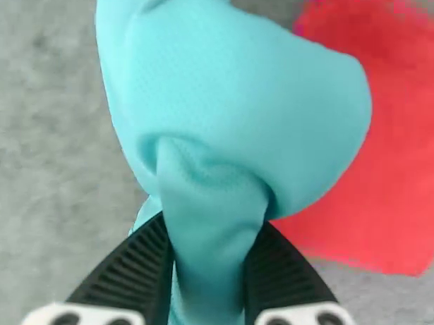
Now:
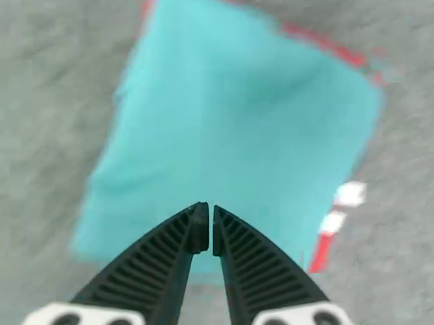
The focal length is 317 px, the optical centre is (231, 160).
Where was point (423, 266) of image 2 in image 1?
out of view
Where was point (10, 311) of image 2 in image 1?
hidden
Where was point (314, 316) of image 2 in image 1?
on the gripper
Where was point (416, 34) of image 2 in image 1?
out of view
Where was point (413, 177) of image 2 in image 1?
out of view
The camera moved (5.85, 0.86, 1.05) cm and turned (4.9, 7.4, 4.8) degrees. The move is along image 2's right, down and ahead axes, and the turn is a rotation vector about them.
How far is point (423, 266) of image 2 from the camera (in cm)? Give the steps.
Match in image 1: out of view, so can't triangulate
Estimated depth: about 27.8 cm
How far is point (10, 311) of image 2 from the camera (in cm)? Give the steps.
Match in image 1: hidden, so can't triangulate
Estimated depth: about 20.9 cm
